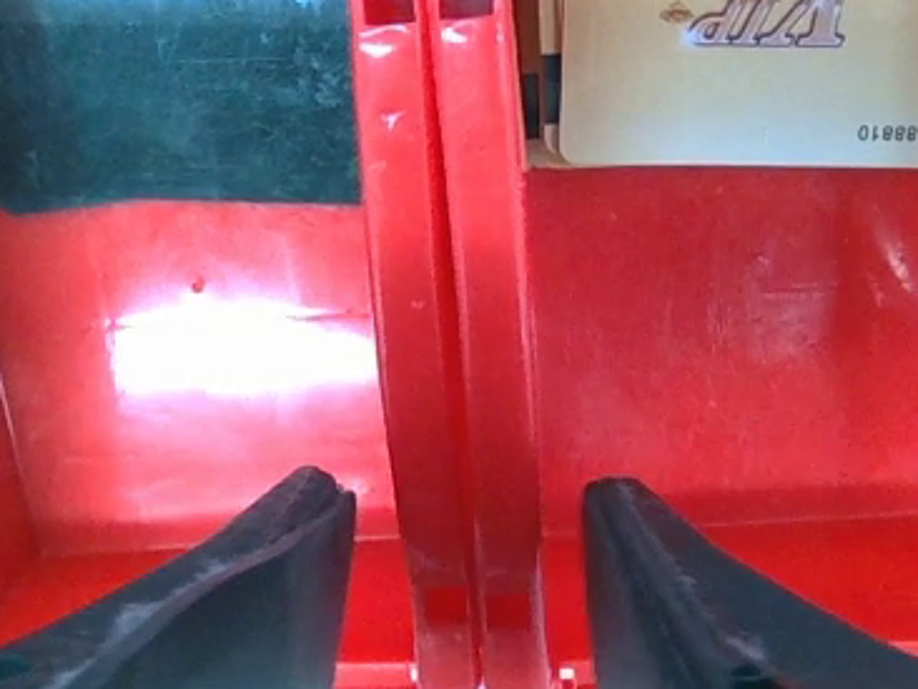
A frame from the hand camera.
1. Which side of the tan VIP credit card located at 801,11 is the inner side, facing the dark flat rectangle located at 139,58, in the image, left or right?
Left
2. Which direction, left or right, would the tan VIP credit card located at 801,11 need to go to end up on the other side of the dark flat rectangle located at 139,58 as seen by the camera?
Left
